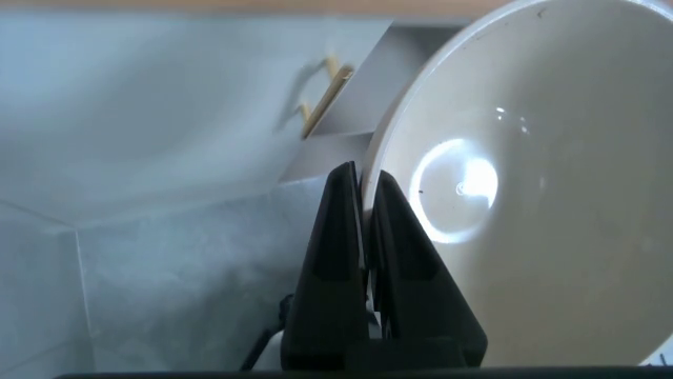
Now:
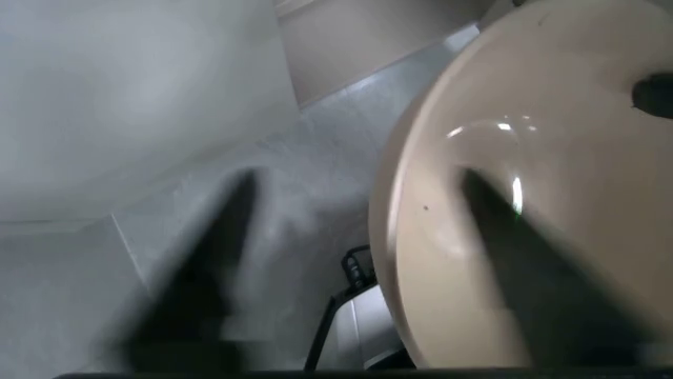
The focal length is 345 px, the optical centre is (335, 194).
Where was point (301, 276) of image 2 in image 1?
[229, 317]
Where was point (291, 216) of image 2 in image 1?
[235, 265]
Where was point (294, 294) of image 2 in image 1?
[220, 332]
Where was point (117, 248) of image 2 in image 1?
[72, 261]
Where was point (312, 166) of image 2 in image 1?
[261, 230]
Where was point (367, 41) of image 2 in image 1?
[326, 154]
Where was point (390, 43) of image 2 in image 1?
[341, 160]
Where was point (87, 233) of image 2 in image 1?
[54, 241]
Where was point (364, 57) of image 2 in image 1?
[322, 164]
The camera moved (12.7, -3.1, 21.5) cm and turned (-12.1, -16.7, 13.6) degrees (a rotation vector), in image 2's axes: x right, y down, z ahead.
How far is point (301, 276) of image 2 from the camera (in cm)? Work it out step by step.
In image 1: (229, 317)
Lens distortion: small
Without the rotation = (229, 317) rotated by (12.1, 16.7, -13.6) degrees = (355, 245)
Disparity in x = 355 - 301 = 54 px
Pixels from centre = 355 - 335 = 20 px
Depth = (focal length * move right - pixels from centre * move ahead) / disparity = (345 * 12.7 - 20 * 21.5) / 54 = (4381.5 - 430) / 54 = 3951.5 / 54 = 73.2 cm
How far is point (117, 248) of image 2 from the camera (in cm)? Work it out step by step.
In image 1: (72, 261)
Lens distortion: small
Without the rotation = (72, 261) rotated by (12.1, 16.7, -13.6) degrees = (220, 222)
Disparity in x = 220 - 117 = 103 px
Pixels from centre = 220 - 335 = -115 px
Depth = (focal length * move right - pixels from centre * move ahead) / disparity = (345 * 12.7 - (-115) * 21.5) / 103 = (4381.5 - (-2472.5)) / 103 = 6854 / 103 = 66.5 cm
